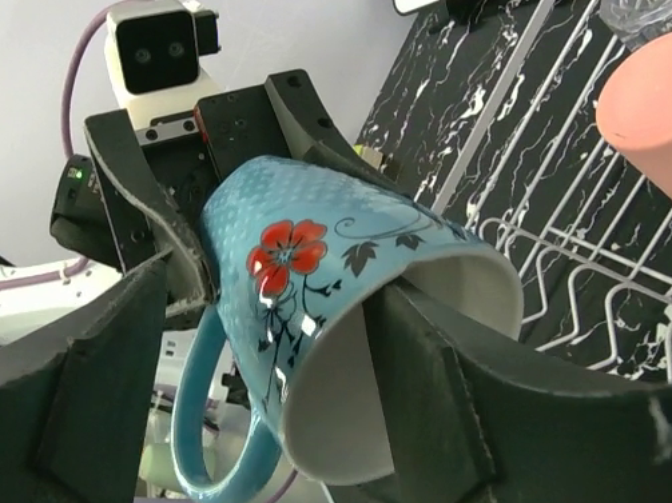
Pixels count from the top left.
Which of the pink tumbler and the light blue cup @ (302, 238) is closer to the fingertips of the robot arm? The light blue cup
